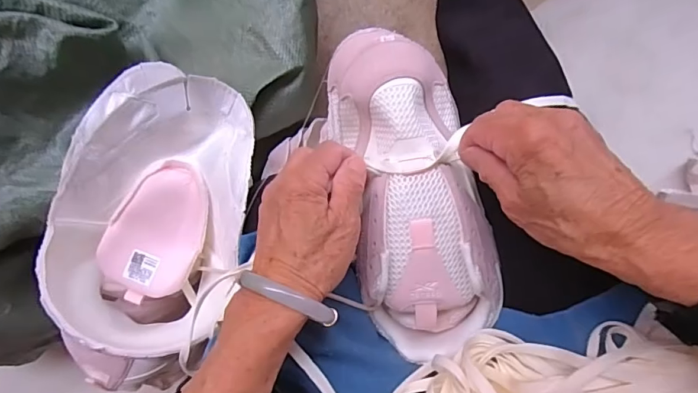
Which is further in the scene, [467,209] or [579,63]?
[579,63]

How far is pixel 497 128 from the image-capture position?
0.25 meters

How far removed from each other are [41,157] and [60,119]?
0.05 meters

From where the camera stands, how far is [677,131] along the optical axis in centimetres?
61.3

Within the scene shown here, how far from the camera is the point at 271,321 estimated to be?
24.6cm

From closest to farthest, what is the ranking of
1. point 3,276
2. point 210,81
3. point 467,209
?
point 467,209 → point 210,81 → point 3,276

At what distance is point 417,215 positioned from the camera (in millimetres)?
308

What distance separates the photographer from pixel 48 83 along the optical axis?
531 mm

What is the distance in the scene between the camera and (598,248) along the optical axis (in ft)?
0.73

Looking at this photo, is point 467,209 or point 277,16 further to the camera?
point 277,16

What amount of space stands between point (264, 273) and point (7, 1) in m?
0.49

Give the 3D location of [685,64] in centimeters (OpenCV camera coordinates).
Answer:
(46.9, -18.4, 61.4)

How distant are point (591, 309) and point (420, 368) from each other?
0.13 metres

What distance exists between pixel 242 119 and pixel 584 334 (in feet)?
0.97

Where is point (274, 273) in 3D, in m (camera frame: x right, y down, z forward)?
(-0.044, 0.045, 0.259)

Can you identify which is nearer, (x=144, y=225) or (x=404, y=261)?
(x=404, y=261)

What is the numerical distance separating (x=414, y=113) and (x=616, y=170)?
0.13 metres

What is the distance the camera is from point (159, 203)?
387 mm

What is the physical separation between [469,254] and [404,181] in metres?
0.07

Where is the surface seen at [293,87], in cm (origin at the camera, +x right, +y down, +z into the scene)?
(-6.8, -13.4, 54.2)

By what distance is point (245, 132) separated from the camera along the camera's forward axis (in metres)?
0.36

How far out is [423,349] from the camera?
0.34 metres

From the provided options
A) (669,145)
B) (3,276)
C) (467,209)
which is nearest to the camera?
(467,209)
